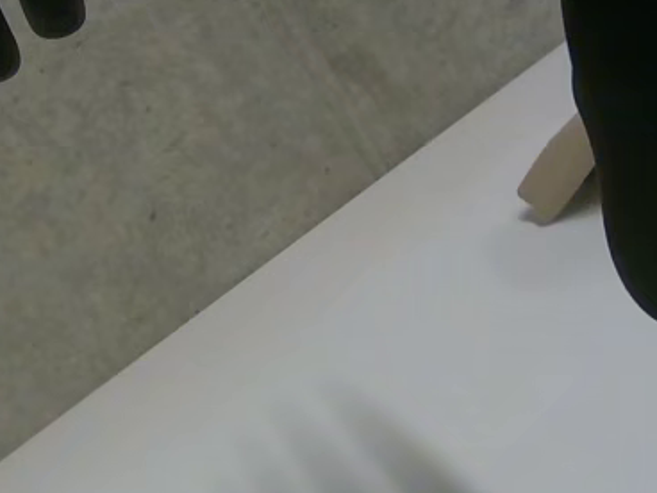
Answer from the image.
The spot at (306, 79) appears at a camera distance of 26.2 in.
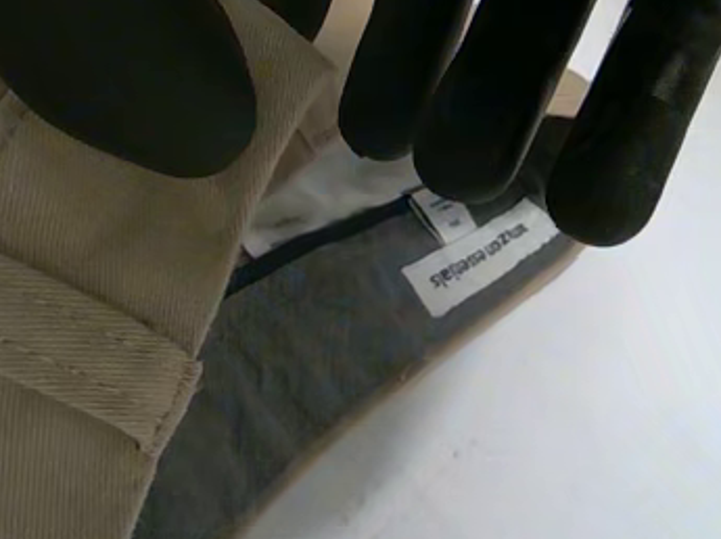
The spot at (669, 226) appears at a camera distance of 13.7 in.
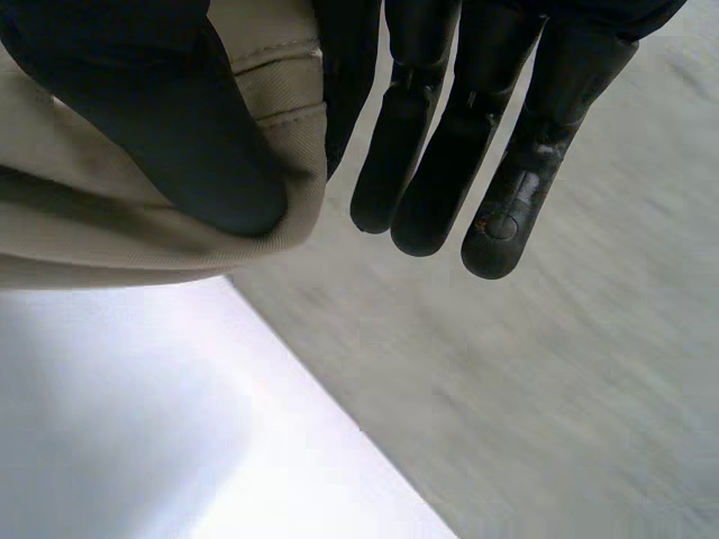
The spot at (620, 179) appears at a camera distance of 20.3 in.
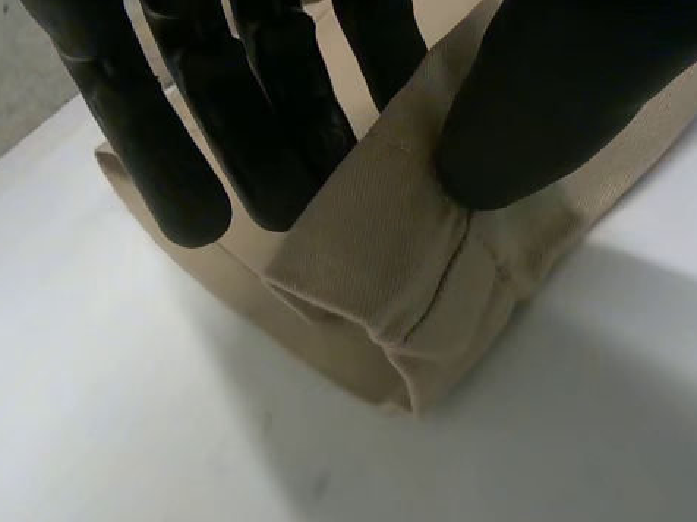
The spot at (674, 318) appears at a camera distance of 4.6 in.
